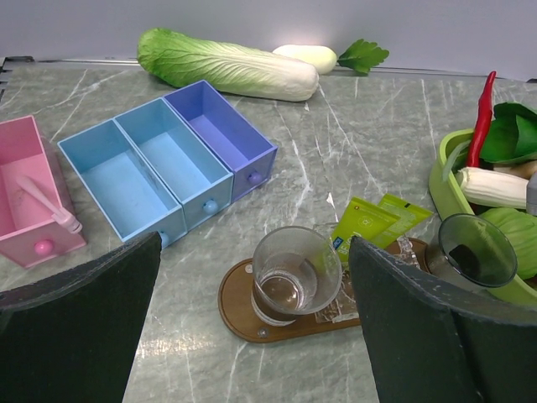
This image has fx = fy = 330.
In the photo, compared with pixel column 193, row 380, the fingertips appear higher.
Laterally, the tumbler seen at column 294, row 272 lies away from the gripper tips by 3.4 cm to the right.
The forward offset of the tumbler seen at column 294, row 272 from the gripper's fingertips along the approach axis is 9.4 cm.
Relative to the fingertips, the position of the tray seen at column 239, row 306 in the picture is lower.
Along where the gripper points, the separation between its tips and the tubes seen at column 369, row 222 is 10.2 cm.
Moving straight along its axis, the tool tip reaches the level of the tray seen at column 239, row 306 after 6.8 cm.
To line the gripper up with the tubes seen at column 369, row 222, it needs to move 10.0 cm to the right.
